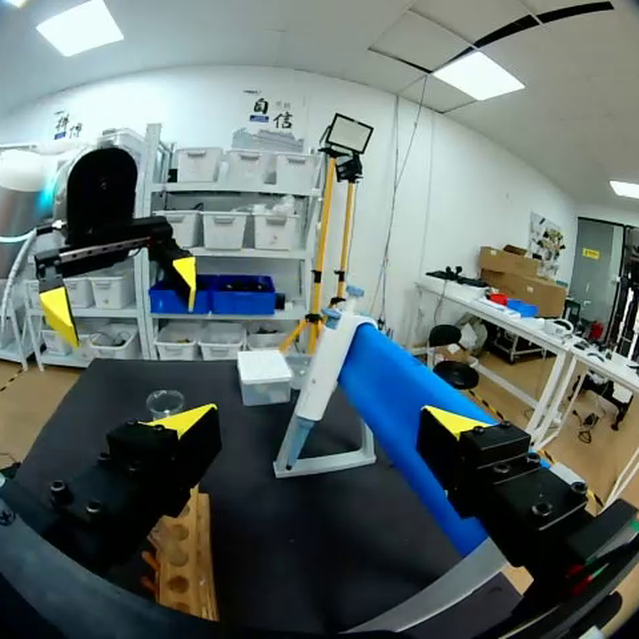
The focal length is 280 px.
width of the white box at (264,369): 10.7 centimetres
